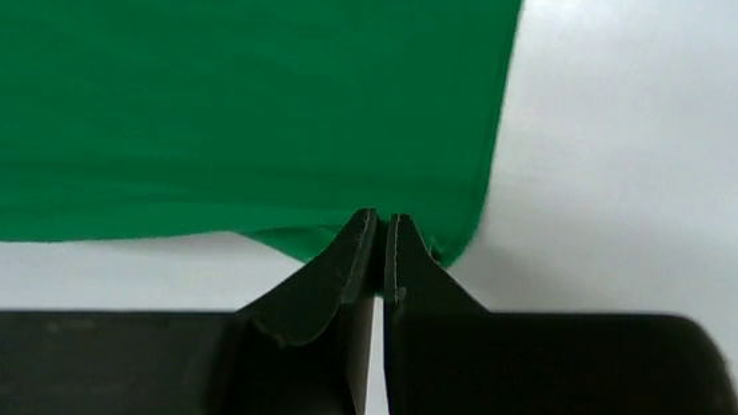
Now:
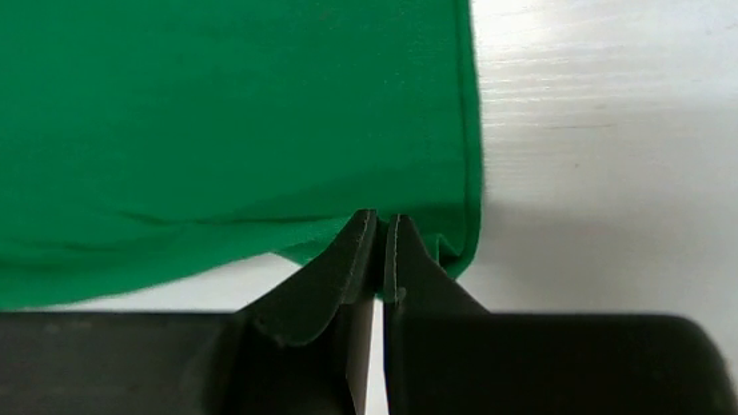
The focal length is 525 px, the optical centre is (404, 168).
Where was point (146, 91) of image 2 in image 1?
[285, 164]
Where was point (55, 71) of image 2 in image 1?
[205, 121]
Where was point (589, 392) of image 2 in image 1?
on the gripper
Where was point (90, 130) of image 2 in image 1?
[217, 178]
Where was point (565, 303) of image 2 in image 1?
out of view
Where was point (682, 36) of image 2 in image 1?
[729, 255]
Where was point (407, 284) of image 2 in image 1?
on the gripper
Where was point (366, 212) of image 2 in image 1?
on the gripper
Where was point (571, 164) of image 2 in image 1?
hidden
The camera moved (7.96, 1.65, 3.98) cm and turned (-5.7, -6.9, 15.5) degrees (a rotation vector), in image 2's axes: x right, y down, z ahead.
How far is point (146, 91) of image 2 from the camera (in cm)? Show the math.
In image 1: (285, 164)
Lens distortion: small
Corrected for the turn = (285, 164) rotated by (5.7, 6.9, -15.5) degrees = (345, 136)
Shift in x = 345 - 146 = 199 px
Pixels from centre = 345 - 404 = -59 px
Depth = (focal length · move right - pixels from centre · move ahead) / shift = (525 · 7.96 - (-59) · 3.98) / 199 = (4179 - (-234.82)) / 199 = 4413.82 / 199 = 22.2 cm
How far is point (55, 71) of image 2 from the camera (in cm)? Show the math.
In image 1: (205, 121)
Lens distortion: small
Corrected for the turn = (205, 121) rotated by (5.7, 6.9, -15.5) degrees = (260, 116)
Shift in x = 260 - 55 = 205 px
Pixels from centre = 260 - 404 = -144 px
Depth = (focal length · move right - pixels from centre · move ahead) / shift = (525 · 7.96 - (-144) · 3.98) / 205 = (4179 - (-573.12)) / 205 = 4752.12 / 205 = 23.2 cm
